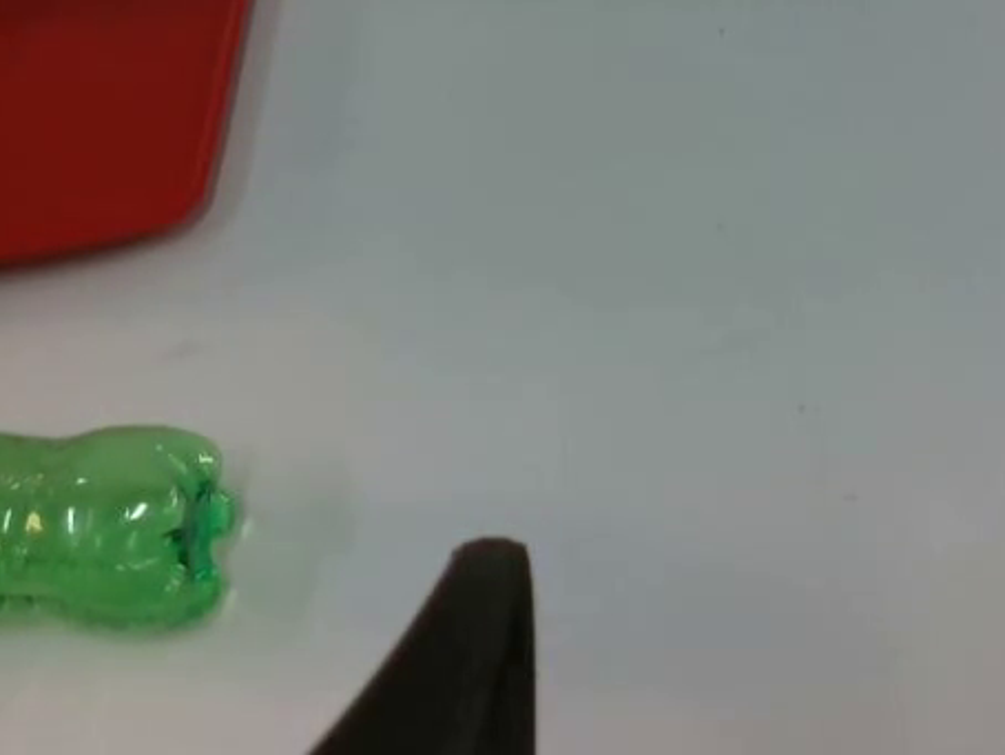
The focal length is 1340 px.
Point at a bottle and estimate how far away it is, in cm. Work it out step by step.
Pixel: (94, 528)
Edges: (56, 615), (61, 440)
Size in the image = sqrt((61 - 56)**2 + (615 - 440)**2) = 175 px
Physical size ~ 5.3 cm
Depth = focal length * physical size / size in the image = 1340 * 5.3 / 175 = 40.6 cm
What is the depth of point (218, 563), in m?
0.417
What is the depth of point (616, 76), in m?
0.569
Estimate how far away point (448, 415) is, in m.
0.463
